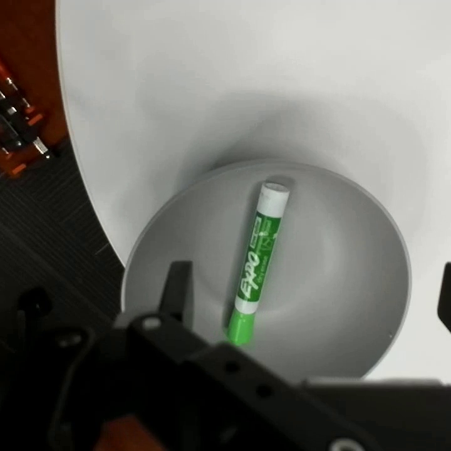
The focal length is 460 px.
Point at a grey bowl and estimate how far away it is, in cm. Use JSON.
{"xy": [335, 295], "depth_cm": 32.4}
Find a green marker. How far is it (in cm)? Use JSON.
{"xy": [274, 195], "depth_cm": 28.4}
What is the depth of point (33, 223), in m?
1.093
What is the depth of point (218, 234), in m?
0.315
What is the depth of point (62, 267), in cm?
114.4
